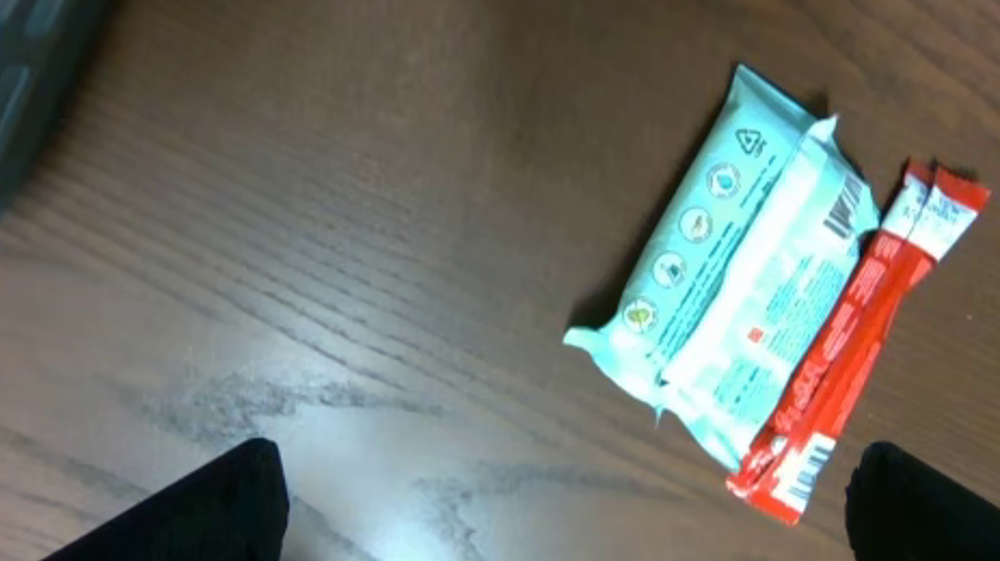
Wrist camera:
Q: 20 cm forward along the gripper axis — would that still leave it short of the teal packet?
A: No.
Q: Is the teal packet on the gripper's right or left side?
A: right
